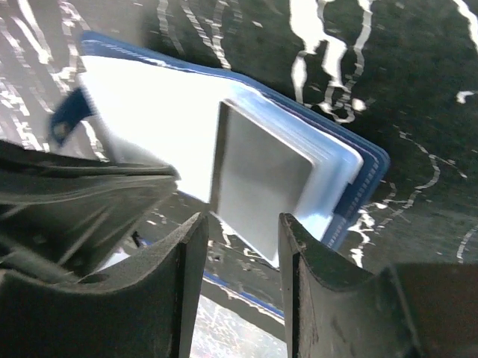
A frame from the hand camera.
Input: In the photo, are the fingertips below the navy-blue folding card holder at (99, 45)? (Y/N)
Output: Y
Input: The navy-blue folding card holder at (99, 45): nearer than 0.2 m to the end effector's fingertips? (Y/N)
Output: Y
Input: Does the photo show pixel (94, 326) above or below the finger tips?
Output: below
